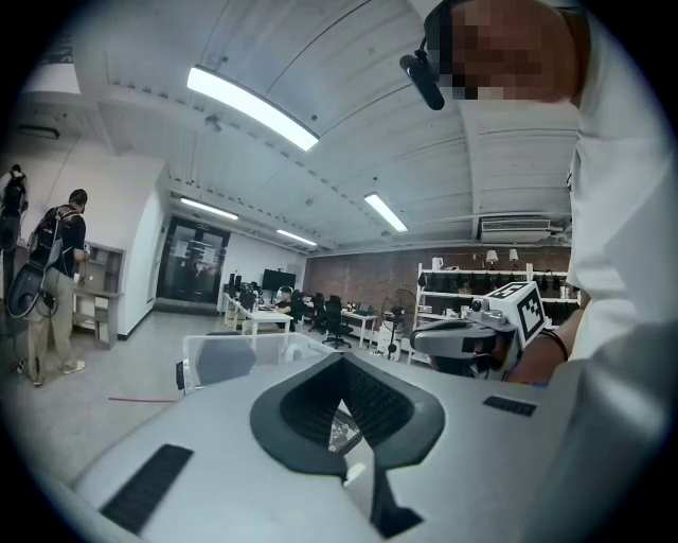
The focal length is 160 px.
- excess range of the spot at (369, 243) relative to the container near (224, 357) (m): 4.11
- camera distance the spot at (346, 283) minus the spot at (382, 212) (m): 2.46
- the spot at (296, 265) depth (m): 6.03
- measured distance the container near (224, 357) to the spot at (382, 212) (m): 2.49
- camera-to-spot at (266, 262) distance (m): 5.27
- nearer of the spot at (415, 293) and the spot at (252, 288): spot at (252, 288)
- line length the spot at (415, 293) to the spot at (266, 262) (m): 4.73
